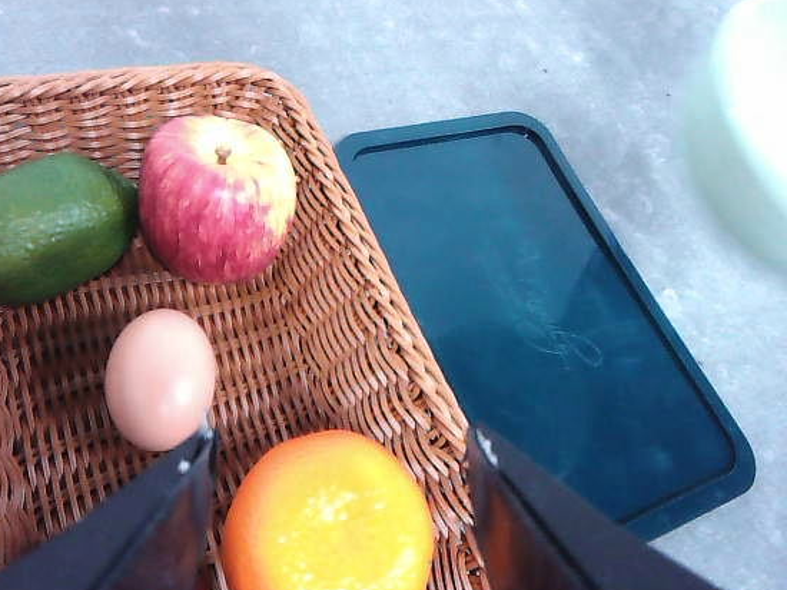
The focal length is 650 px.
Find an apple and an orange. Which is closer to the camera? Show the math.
Apple: pixel (219, 184), depth ~ 27.1 cm
Orange: pixel (326, 547), depth ~ 22.2 cm
Compare the depths: 22.2 < 27.1
Closer: orange
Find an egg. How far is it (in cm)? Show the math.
Location: (162, 368)
Edges: (105, 380), (215, 380)
Size in the image = 215 - 105 = 110 px
True size ~ 4.3 cm
Depth = focal length * true size / size in the image = 650 * 4.3 / 110 = 25.4 cm
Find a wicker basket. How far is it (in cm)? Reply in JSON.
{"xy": [0, 447], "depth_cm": 25.5}
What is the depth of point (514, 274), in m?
0.390
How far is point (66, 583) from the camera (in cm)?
7.6
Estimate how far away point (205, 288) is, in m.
0.325
